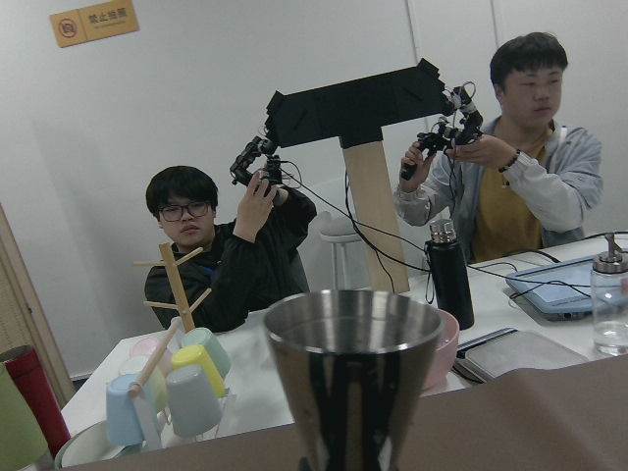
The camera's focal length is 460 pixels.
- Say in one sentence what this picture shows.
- Two people at a table handle black mechanical arms mounted on a wooden post, with cups and bottles in front of them.
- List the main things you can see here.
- There are two people, a pair of small black robotic devices, a wooden post with a black crosspiece, a metal cup, pastel cups on a rack, a black bottle and a clear pump bottle.
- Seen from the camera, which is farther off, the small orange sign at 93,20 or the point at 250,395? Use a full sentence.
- Seen from the camera, of the small orange sign at 93,20 and the point at 250,395 the further one is the small orange sign.
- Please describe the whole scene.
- Two people sit behind a white table, each holding a black mechanical device attached to a black crosspiece on a wooden post. A shiny metal cup stands in the foreground, with pastel cups on a rack to the left and a black bottle and a clear pump bottle to the right. A sign hangs on the pale wall behind them.
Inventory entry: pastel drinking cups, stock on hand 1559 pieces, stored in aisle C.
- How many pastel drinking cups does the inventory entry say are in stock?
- The entry lists 1559 pieces in stock.
